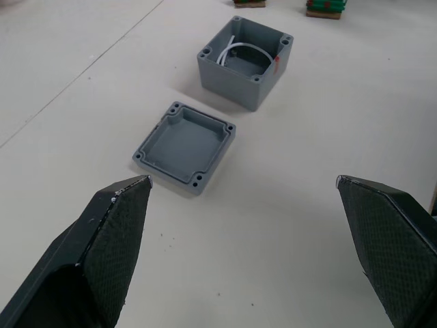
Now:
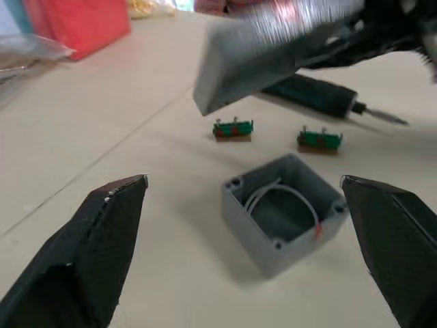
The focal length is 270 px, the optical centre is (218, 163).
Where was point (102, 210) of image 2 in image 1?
on the gripper
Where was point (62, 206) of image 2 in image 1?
[113, 62]
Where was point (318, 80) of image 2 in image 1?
out of view
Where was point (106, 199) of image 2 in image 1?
on the gripper
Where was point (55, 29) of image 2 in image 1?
out of view
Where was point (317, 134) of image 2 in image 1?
out of view
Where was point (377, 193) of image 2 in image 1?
on the gripper
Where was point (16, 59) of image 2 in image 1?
out of view
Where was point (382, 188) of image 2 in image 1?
on the gripper
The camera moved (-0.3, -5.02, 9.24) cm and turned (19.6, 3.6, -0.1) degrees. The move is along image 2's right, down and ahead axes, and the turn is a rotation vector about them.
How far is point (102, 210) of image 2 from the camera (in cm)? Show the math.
Match in image 1: it moves with the camera, so can't triangulate
Depth: about 6.7 cm
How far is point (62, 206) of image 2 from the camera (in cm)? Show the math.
Match in image 1: (113, 62)
Lens distortion: small
Without the rotation = (113, 62) rotated by (-19.6, -3.6, 0.1) degrees = (101, 157)
Shift in y = 157 - 206 = -49 px
Pixels from centre = 157 - 163 = -6 px
Depth = (focal length * move down - pixels from centre * move ahead) / shift = (270 * (-5.02) - (-6) * 9.24) / (-49) = (-1355.4 - (-55.44)) / (-49) = -1299.96 / (-49) = 26.5 cm
